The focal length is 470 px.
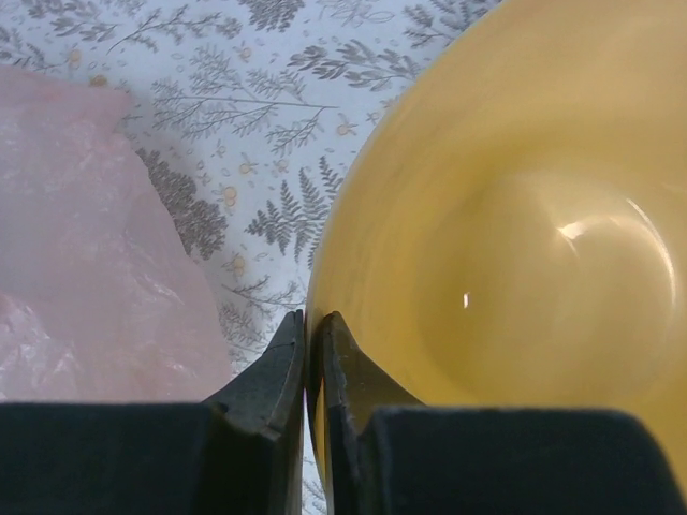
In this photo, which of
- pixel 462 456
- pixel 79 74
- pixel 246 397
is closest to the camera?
pixel 462 456

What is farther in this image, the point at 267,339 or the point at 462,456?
the point at 267,339

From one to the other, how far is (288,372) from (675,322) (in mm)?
179

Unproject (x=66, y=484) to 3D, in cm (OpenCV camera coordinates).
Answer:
(-1.8, 1.5, 2.9)

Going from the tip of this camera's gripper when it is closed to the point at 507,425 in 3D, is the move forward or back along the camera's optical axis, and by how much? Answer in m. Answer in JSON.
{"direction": "back", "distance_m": 0.116}

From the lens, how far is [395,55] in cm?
36.4

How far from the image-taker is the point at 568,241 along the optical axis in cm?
20.0

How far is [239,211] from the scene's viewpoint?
0.390 m

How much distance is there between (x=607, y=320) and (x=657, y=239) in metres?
0.038

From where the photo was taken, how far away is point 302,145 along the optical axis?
0.379 metres

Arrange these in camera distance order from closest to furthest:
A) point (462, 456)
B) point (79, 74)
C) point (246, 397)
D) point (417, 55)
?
point (462, 456)
point (246, 397)
point (417, 55)
point (79, 74)

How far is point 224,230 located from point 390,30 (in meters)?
0.208

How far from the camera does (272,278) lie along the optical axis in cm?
38.6

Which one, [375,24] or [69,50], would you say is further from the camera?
[69,50]

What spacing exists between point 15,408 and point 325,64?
1.248ft

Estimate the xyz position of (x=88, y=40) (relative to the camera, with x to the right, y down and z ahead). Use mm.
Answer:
(-233, -199, 410)

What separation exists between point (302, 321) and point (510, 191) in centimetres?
11.6

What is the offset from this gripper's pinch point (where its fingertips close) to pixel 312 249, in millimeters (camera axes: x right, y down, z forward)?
(-16, -27, 231)

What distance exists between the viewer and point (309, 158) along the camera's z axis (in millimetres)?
378

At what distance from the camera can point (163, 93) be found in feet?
1.308

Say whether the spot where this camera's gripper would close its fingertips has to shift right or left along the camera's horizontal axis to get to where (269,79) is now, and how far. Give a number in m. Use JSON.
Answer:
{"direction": "left", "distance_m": 0.052}

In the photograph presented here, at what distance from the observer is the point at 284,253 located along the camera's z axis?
38.4cm

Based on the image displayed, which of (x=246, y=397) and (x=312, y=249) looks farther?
(x=312, y=249)

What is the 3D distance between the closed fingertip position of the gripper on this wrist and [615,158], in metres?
0.137

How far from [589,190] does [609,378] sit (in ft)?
0.262

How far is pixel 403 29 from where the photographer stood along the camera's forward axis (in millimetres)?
363

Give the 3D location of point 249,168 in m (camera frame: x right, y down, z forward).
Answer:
(-0.079, -0.074, 0.387)
